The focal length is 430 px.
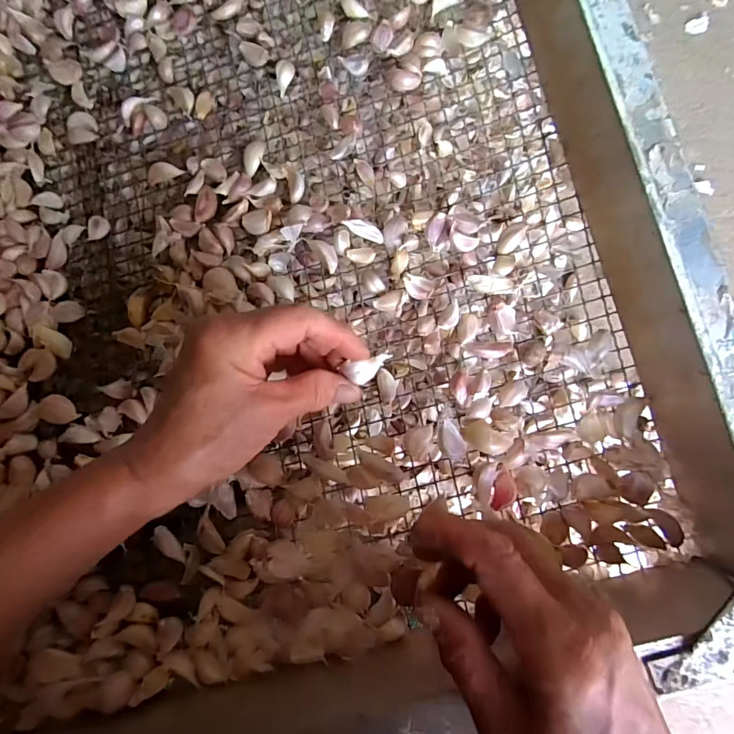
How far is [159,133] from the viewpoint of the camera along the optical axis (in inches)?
14.72

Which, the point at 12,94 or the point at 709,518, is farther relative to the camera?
the point at 12,94

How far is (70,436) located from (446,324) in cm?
29.8

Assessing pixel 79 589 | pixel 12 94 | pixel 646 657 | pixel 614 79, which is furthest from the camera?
pixel 12 94

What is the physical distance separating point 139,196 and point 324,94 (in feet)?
0.59

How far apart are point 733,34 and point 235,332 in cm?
57.3

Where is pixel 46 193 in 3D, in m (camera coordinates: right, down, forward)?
(-0.274, -0.148, 0.367)

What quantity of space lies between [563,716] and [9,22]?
628 millimetres

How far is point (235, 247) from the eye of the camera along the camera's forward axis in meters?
0.36

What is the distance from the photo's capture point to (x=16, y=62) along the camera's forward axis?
388 mm

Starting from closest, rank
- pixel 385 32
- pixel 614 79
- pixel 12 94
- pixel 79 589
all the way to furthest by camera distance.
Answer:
pixel 614 79, pixel 79 589, pixel 385 32, pixel 12 94

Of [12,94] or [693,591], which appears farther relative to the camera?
[12,94]

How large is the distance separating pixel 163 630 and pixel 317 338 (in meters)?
0.23

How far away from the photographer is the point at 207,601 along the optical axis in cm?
29.4

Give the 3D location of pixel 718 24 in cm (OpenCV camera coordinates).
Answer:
(34.9, -33.9, 42.6)

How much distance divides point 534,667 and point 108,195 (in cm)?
44.5

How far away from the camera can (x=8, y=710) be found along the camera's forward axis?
11.48 inches

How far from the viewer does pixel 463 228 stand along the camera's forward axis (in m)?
0.33

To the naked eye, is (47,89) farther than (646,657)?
Yes

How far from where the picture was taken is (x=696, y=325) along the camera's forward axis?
0.23m

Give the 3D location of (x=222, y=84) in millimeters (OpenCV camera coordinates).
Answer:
(-127, -247, 375)

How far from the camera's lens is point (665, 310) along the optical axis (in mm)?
247

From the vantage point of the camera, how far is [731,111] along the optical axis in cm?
42.4
